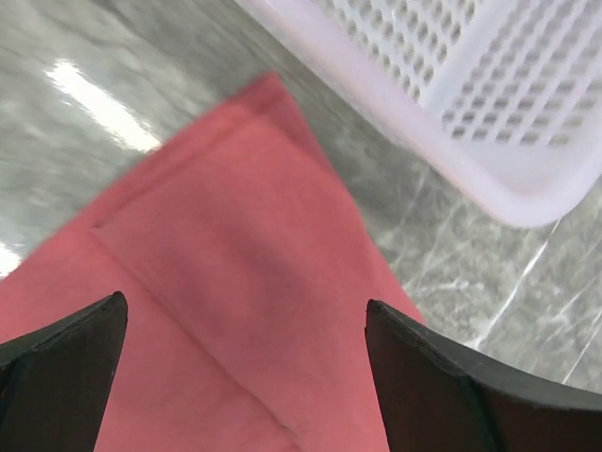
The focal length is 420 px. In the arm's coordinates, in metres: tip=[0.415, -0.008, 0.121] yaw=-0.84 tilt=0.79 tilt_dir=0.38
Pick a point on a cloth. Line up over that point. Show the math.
Cloth: at (235, 246)
Where the gripper would land: (196, 261)
Offset right in the picture ~ 0.024 m
Offset up in the picture ~ 0.008 m
Picture right, in the arm's axes = (cos(yaw), sin(yaw)) = (cos(-0.84), sin(-0.84)) = (0.667, -0.745)
Picture up, in the arm's axes = (-sin(yaw), cos(yaw)) = (0.745, 0.667)
Move = offset right * picture right + offset up * picture up = 0.024 * (0.667, -0.745) + 0.008 * (0.745, 0.667) = (0.022, -0.013) m
Target = tip + move = (0.415, -0.008) + (0.022, -0.013) = (0.437, -0.021) m
Length of the move = sqrt(0.022**2 + (-0.013)**2) = 0.026 m
Lined up before moving (within 0.02 m)? 0.026 >= 0.02, so no
